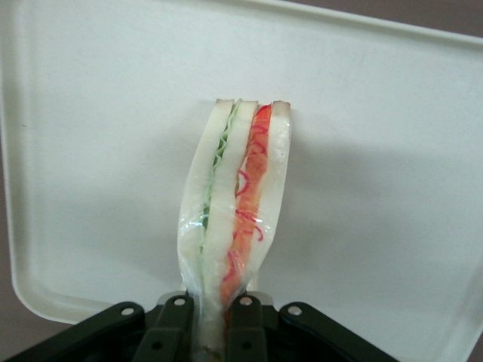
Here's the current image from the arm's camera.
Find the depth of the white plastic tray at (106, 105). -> 20.4 centimetres
